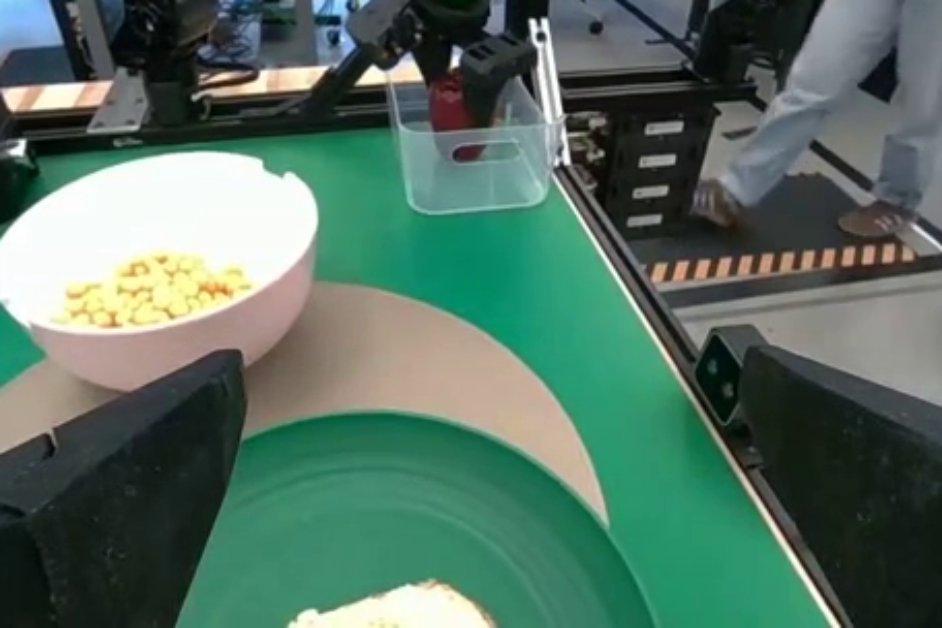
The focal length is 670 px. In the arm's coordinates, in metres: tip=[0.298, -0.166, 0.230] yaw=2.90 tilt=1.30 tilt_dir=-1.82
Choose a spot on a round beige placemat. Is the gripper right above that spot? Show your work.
Round beige placemat: pixel (379, 352)
Spot straight below the gripper: below the picture
Gap right in the picture ≈ -0.042 m
Gap up in the picture ≈ 0.252 m
Picture right, in the arm's axes = (cos(yaw), sin(yaw)) = (cos(2.90), sin(2.90)) = (-0.971, 0.239)
Picture up, in the arm's axes = (-sin(yaw), cos(yaw)) = (-0.239, -0.971)
Move = gap right * picture right + gap up * picture up = -0.042 * (-0.971, 0.239) + 0.252 * (-0.239, -0.971) = (-0.019, -0.255) m
Goal = tip + move = (0.298, -0.166) + (-0.019, -0.255) = (0.279, -0.421) m
Length of the move = sqrt((-0.019)^2 + (-0.255)^2) = 0.256 m
Lined up (within 0.02 m)? 0.256 >= 0.02, so no
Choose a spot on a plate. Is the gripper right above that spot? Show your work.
Plate: pixel (383, 500)
Spot straight below the gripper: below the picture
Gap right in the picture ≈ -0.030 m
Gap up in the picture ≈ 0.126 m
Picture right, in the arm's axes = (cos(yaw), sin(yaw)) = (cos(2.90), sin(2.90)) = (-0.971, 0.239)
Picture up, in the arm's axes = (-sin(yaw), cos(yaw)) = (-0.239, -0.971)
Move = gap right * picture right + gap up * picture up = -0.030 * (-0.971, 0.239) + 0.126 * (-0.239, -0.971) = (-0.001, -0.130) m
Goal = tip + move = (0.298, -0.166) + (-0.001, -0.130) = (0.297, -0.296) m
Length of the move = sqrt((-0.001)^2 + (-0.130)^2) = 0.130 m
Lined up (within 0.02 m)? 0.130 >= 0.02, so no
